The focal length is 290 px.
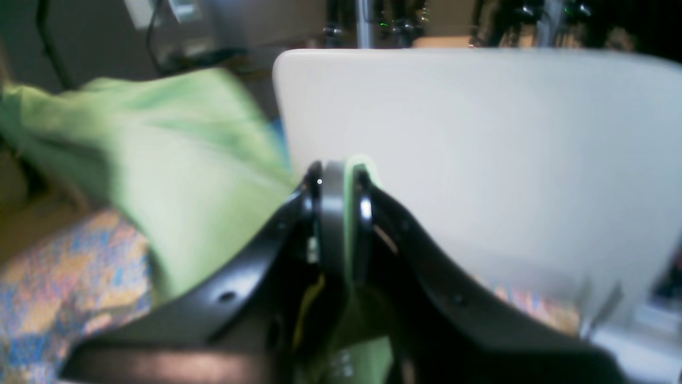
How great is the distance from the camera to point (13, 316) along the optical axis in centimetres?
62.7

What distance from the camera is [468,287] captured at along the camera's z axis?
61mm

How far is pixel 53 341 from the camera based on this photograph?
58.4 cm

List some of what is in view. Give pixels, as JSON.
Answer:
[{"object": "t-shirt", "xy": [160, 160]}]

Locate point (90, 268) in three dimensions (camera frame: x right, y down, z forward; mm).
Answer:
(-639, 191, 734)

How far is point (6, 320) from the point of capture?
61.8 centimetres

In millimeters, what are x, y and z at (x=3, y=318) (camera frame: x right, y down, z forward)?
(-743, 277, 623)

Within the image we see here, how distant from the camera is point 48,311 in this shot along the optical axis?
0.637 m

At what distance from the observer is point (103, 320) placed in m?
0.618

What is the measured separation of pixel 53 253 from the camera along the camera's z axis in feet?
2.553

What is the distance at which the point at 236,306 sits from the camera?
2.16 inches
